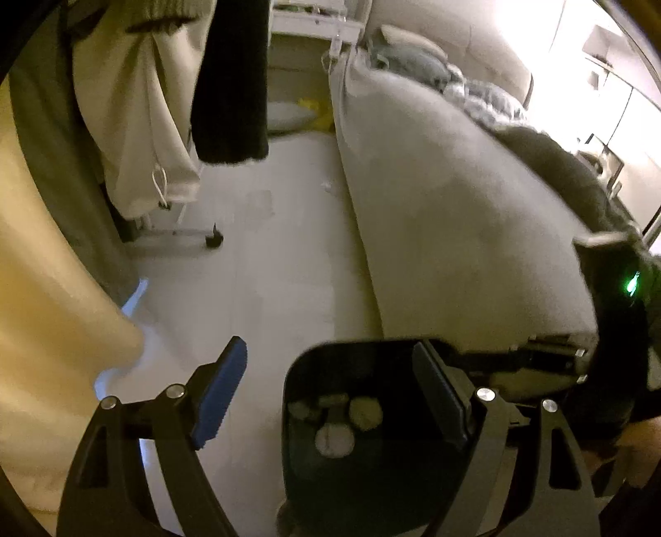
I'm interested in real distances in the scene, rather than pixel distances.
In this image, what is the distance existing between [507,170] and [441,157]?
0.12 metres

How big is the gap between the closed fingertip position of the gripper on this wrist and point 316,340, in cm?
43.2

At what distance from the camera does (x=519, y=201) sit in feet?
0.83

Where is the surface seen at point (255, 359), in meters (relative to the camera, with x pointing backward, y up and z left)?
(-0.492, -0.178, 0.150)

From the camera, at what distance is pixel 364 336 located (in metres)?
0.57

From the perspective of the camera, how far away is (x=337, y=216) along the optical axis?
0.80 meters

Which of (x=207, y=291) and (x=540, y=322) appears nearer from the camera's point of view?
(x=540, y=322)

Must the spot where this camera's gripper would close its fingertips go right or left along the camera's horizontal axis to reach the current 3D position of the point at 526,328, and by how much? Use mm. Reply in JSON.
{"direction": "right", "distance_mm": 199}

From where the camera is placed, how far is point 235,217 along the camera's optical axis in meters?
0.71

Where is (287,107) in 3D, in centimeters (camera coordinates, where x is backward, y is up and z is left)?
(-111.2, 86.7, 21.4)

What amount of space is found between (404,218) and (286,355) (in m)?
0.36

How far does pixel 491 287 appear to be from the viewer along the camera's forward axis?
0.25 m

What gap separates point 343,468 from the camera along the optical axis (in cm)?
36.9

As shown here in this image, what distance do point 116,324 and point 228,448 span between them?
1.043 ft

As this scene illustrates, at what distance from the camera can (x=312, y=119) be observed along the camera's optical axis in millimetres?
1156

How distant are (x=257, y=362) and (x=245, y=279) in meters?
0.21

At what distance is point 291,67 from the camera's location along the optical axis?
46.60 inches

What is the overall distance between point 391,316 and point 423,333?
0.345 ft

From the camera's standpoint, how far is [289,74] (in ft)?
4.01

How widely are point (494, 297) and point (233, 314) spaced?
0.50 metres

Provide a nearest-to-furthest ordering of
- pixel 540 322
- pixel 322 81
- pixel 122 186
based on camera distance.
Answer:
pixel 540 322 < pixel 122 186 < pixel 322 81

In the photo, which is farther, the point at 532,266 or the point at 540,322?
the point at 532,266

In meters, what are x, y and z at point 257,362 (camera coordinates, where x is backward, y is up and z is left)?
(-0.489, -0.184, 0.146)

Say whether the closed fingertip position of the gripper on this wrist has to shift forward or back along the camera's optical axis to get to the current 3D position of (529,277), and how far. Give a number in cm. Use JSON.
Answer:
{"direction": "forward", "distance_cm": 7.5}

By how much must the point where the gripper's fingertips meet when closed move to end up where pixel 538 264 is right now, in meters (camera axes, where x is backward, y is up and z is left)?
(-0.073, 0.044, -0.225)

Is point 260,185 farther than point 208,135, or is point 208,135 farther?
point 260,185

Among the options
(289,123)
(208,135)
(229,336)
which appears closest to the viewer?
(208,135)
